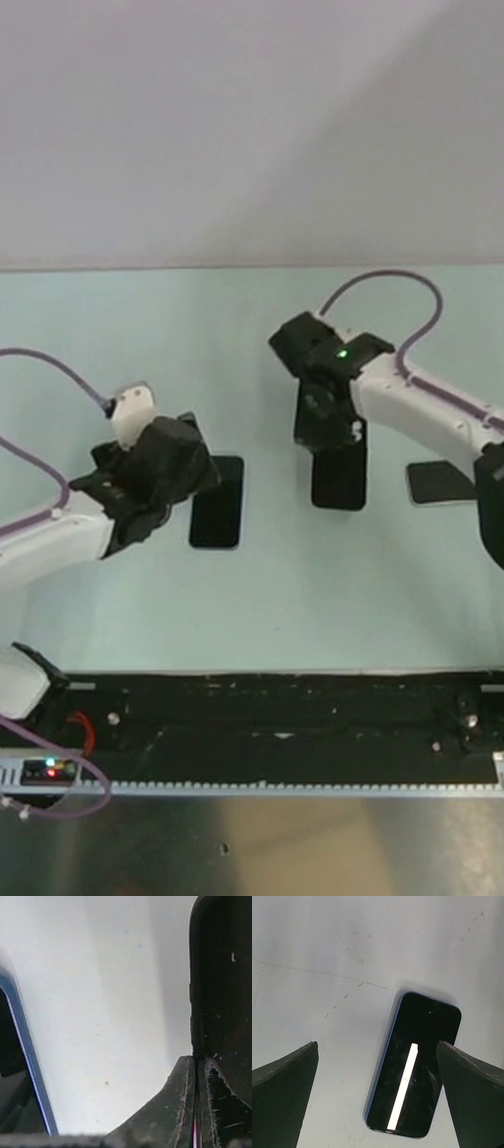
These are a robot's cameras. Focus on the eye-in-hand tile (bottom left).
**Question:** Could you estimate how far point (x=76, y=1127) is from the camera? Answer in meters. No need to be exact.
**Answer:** Around 0.28 m.

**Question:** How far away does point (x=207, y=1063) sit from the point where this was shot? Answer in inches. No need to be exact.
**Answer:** Somewhere near 5 in.

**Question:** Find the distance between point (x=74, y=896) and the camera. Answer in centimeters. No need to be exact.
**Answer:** I'd estimate 21 cm.

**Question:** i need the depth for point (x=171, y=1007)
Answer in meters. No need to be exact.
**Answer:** Looks like 0.22 m.

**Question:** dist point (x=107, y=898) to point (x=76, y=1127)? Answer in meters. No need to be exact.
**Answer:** Approximately 0.15 m.

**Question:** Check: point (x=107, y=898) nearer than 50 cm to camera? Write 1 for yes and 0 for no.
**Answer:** 1

